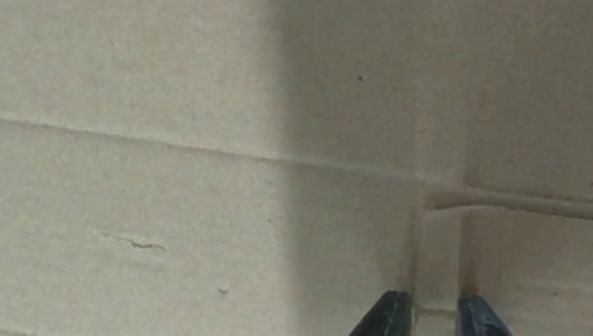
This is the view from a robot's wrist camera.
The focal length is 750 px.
Input: please estimate depth for the point at column 276, row 114
Round it. Write numbers in words.
Output: fifteen centimetres
Input: I'd like the distance from the camera to the point at column 469, row 155. Round it. Write numbers in words.
Output: fourteen centimetres
Input: What is the distance between the camera and the point at column 312, row 298? Round it. Write numbers in words.
Output: sixteen centimetres
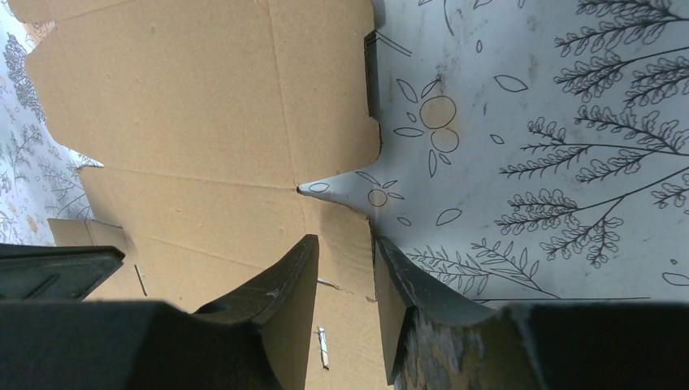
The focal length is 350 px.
Input: please estimate depth for the point at column 665, row 153
Round it. Write numbers in words.
Output: nine centimetres
Input: I'd like the distance from the camera to the point at column 15, row 194. Round it. Write numbers in words.
Output: thirty-six centimetres
Input: What is the distance between the camera and the point at column 110, row 248? Round it. Write numbers in words.
Output: twenty-six centimetres
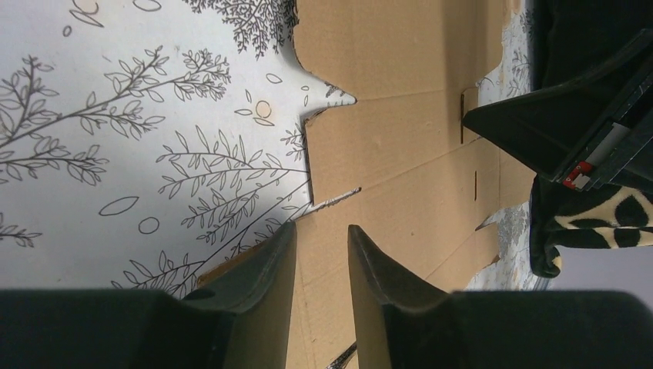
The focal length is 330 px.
Input: please estimate depth for the point at column 607, row 26
Round it. Write numbers in words.
Output: thirty-five centimetres
Input: I'd like the distance from the camera to the point at column 324, row 100. Round it. Write numbers in words.
Output: sixteen centimetres
Input: What is the distance between the camera and the point at column 204, row 230? Round it. Write numbers in words.
Output: twelve centimetres
